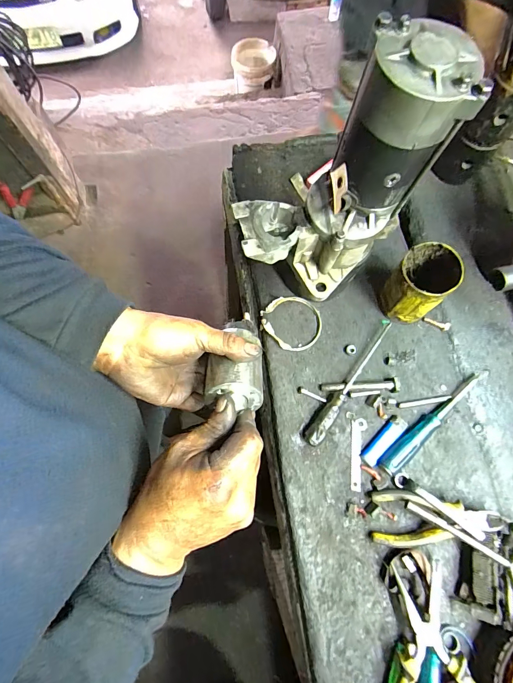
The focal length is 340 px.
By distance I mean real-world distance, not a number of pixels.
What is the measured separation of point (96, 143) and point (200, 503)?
1.956 meters

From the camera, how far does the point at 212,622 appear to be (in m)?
1.045

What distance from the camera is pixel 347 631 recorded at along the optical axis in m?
0.401

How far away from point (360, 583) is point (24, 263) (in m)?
0.505

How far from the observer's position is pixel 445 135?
0.266 meters

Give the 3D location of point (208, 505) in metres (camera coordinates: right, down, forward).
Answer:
(-0.034, 0.115, 0.237)

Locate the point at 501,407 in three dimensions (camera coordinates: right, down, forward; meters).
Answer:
(0.346, 0.093, 0.477)

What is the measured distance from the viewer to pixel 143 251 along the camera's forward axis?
1326mm

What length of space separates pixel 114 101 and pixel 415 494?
267.4cm

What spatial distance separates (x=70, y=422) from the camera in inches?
9.42

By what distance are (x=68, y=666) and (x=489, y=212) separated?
0.750 m

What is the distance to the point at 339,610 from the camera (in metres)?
0.407

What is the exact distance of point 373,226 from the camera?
0.355 m

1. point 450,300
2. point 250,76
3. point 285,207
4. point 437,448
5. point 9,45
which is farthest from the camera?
point 250,76

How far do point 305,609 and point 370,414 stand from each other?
0.257 meters

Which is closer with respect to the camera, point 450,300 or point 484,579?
point 484,579

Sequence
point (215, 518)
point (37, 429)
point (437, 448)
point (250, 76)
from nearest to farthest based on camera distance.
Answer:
point (37, 429) → point (215, 518) → point (437, 448) → point (250, 76)

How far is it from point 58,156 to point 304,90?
55.52 inches

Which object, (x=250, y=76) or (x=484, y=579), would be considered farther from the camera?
(x=250, y=76)

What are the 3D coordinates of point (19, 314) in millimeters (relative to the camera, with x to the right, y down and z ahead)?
(-188, -22, 266)

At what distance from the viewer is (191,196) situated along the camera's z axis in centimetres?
142.1

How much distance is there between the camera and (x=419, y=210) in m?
0.563

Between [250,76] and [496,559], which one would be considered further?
[250,76]
